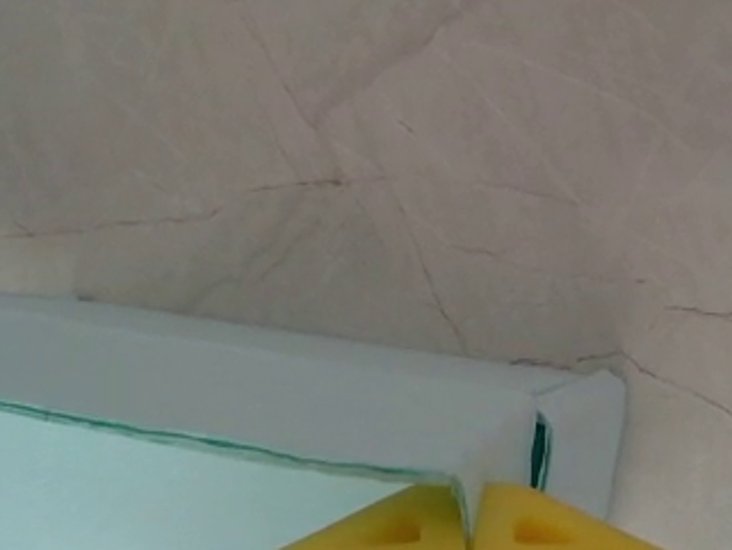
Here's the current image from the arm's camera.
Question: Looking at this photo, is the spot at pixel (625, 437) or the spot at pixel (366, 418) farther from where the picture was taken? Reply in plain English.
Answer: The more distant is the spot at pixel (625, 437).

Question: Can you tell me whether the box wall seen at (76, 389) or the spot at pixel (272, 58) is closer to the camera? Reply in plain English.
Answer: The box wall seen at (76, 389) is closest.

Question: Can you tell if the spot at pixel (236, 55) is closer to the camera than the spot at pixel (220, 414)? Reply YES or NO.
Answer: NO

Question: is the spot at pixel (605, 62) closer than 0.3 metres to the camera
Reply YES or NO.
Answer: YES

